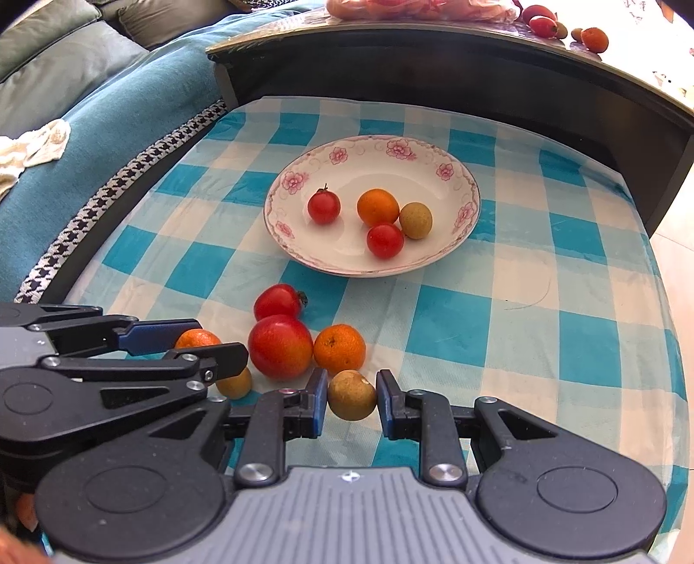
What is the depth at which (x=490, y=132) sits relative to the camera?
30.7cm

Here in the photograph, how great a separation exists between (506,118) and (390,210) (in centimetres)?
20.8

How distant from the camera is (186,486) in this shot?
0.155 ft

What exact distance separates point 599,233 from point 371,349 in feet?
0.808

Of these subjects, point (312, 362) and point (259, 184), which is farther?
point (259, 184)

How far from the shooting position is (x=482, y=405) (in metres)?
0.086

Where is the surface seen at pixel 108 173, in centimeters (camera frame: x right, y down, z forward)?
(-28.1, -14.9, 27.5)

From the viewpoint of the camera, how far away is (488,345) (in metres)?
0.207

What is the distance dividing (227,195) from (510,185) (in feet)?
0.990

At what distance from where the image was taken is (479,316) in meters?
0.219

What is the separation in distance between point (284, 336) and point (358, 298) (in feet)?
0.237

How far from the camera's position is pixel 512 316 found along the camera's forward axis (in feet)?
0.703

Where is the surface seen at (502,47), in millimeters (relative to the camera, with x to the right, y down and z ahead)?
(148, -248, 215)

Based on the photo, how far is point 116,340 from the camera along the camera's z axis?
13.5cm

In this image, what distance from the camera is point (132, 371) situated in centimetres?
9.1

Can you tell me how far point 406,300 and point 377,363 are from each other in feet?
0.174

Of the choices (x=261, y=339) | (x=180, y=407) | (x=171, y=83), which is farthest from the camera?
(x=171, y=83)

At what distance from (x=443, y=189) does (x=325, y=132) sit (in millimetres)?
183

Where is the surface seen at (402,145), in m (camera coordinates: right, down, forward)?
(0.053, -0.158, 0.297)

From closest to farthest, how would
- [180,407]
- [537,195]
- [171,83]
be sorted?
[180,407] < [537,195] < [171,83]

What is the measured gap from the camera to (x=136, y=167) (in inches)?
12.05

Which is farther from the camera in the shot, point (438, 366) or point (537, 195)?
point (537, 195)
